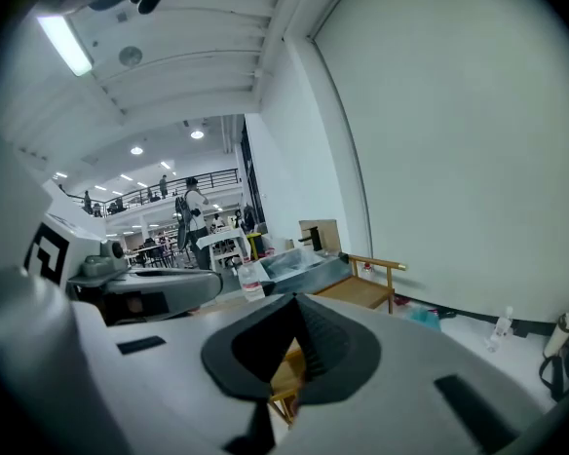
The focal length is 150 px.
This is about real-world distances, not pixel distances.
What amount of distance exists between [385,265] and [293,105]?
4.450ft

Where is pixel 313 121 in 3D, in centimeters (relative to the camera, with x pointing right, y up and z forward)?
(18.2, 70.1, 81.4)

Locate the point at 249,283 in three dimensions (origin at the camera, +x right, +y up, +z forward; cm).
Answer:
(-39.4, -62.8, 158.7)

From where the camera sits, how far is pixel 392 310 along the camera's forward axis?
565mm

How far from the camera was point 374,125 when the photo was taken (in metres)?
0.610

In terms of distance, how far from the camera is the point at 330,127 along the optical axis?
76.2cm

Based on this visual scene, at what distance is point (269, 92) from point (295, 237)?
1.820m

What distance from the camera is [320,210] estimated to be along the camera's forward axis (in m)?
1.059

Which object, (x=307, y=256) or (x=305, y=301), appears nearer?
(x=305, y=301)

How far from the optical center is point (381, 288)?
0.591m

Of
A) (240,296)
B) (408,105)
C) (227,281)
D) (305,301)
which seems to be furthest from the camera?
(227,281)

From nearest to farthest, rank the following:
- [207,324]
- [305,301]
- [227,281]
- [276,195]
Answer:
[207,324]
[305,301]
[276,195]
[227,281]

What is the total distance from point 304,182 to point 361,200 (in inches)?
20.28

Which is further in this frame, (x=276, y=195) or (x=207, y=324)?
(x=276, y=195)

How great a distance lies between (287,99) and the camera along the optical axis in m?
1.068

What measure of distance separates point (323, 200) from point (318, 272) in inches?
19.39

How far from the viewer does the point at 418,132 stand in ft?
1.381

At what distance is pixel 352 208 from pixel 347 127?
547 millimetres

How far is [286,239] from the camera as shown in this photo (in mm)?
2014

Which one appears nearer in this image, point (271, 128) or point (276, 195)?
point (271, 128)

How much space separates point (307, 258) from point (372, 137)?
921 millimetres

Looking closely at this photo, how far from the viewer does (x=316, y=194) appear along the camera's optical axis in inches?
41.38

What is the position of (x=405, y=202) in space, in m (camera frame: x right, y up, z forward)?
(0.607, 0.122, 0.588)
